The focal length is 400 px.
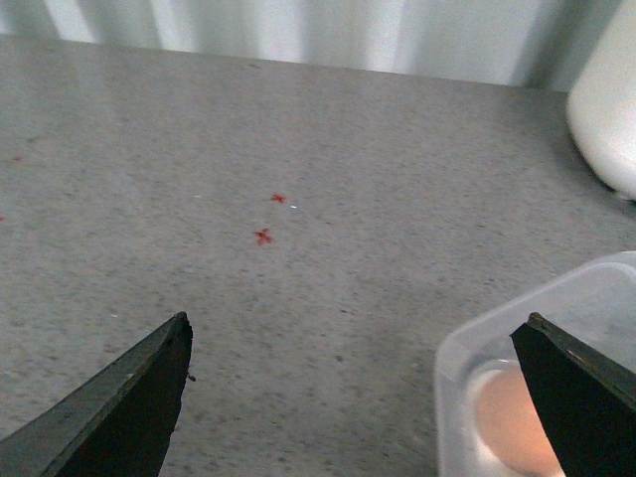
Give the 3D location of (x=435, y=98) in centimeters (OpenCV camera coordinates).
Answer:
(14.7, -18.1, 49.1)

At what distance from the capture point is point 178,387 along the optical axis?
0.09 metres

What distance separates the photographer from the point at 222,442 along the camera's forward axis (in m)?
0.20

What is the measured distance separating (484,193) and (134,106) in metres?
0.39

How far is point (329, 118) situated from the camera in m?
0.44

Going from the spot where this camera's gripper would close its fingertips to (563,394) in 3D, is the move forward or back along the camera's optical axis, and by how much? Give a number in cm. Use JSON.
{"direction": "back", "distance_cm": 1.8}

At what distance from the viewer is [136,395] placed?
0.07 m

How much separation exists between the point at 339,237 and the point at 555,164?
0.25m

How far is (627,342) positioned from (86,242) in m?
0.37

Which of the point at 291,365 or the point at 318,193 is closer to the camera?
the point at 291,365

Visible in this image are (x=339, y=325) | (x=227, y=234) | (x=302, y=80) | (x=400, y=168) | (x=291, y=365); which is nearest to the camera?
(x=291, y=365)

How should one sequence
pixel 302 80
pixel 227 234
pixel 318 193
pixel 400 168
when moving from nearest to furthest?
pixel 227 234
pixel 318 193
pixel 400 168
pixel 302 80

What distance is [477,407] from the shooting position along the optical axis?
0.559 feet

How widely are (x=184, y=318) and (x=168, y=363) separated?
0.01 m

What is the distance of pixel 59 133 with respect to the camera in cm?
40.0

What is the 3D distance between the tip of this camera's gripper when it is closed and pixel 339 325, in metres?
0.15

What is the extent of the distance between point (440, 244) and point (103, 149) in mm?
325

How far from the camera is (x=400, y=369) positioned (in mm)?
228

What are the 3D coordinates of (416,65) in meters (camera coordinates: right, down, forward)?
(0.134, -0.242, 0.532)

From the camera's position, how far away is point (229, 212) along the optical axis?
1.055 feet

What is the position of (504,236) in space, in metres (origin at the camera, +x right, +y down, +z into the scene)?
(0.148, -0.007, 0.313)

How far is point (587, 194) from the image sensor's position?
357 mm

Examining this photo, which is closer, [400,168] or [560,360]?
[560,360]

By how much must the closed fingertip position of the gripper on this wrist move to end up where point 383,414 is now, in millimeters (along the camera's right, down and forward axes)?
(26, 68, 107)

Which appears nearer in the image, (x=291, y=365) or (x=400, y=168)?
(x=291, y=365)

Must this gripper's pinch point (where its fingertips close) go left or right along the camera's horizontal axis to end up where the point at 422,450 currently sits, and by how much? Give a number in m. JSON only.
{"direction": "right", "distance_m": 0.044}

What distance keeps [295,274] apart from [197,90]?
0.32 m
